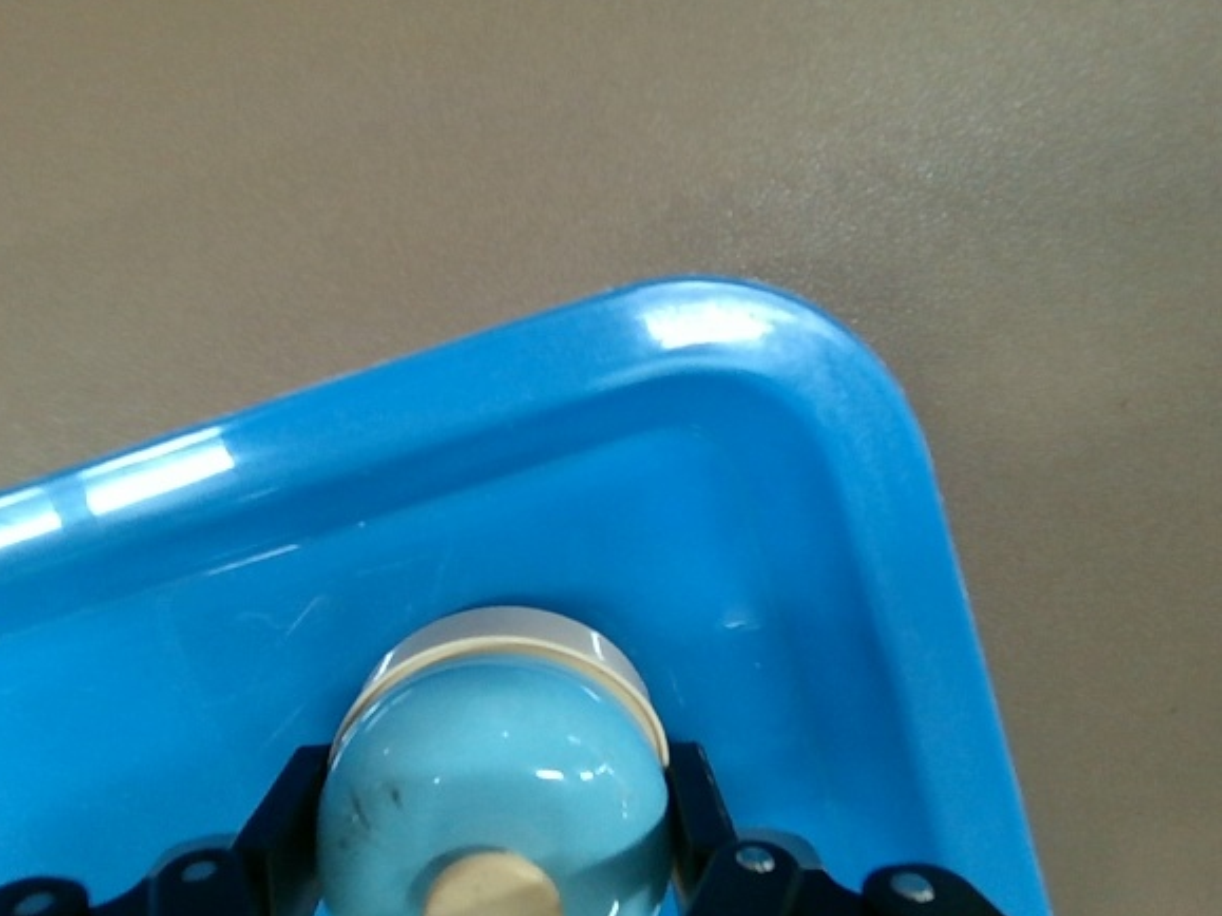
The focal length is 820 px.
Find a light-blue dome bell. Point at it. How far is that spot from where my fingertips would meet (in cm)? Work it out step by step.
Where the fingertips would meet: at (497, 777), depth ≈ 16.4 cm
Light-blue dome bell: at (494, 815), depth ≈ 11.8 cm
Forward = object depth − fingertip depth = 11.8 − 16.4 = -4.6 cm
Right of the fingertips ≈ 0.3 cm
Down from the fingertips ≈ -1.1 cm
Distance = √(forward² + right² + down²) = √((-4.6)² + 0.3² + (-1.1)²) = 4.7 cm
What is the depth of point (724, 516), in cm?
15.0
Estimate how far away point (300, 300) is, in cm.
15.4
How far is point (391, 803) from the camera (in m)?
0.120
